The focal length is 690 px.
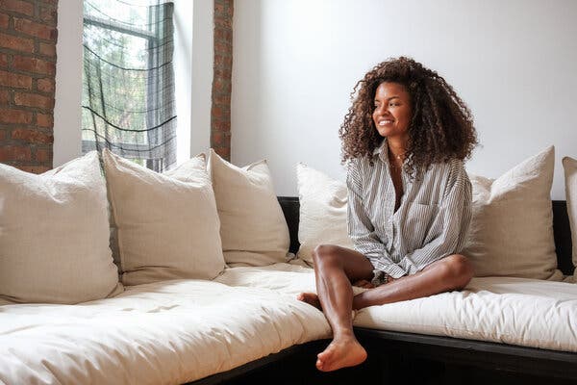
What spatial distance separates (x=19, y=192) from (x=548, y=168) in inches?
81.0

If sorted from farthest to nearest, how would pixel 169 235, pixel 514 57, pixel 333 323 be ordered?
pixel 514 57, pixel 169 235, pixel 333 323

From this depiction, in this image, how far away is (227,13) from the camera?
167 inches

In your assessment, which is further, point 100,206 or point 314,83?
point 314,83

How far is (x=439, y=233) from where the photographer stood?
260 cm

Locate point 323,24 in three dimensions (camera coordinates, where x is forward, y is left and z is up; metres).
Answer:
(3.93, -0.20, 0.96)

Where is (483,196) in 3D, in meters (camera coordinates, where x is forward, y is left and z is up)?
(2.90, -0.82, -0.02)

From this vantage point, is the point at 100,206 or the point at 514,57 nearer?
the point at 100,206

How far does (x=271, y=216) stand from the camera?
3324 millimetres

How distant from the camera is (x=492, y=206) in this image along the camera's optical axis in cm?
284

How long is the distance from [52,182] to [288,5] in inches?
88.7

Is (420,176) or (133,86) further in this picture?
(133,86)

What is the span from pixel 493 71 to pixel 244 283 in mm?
1609

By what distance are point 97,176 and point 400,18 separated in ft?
6.26

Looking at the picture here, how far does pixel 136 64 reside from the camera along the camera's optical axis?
151 inches

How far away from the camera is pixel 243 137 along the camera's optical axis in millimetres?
4270

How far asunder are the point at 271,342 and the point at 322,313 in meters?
0.37

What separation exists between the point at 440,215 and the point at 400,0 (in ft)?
4.92

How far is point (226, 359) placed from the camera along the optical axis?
1836 millimetres

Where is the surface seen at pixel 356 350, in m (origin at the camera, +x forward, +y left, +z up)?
(2.12, -0.21, -0.49)

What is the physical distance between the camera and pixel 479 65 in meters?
3.37

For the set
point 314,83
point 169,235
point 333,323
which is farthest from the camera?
point 314,83

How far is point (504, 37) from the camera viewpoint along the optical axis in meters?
3.30
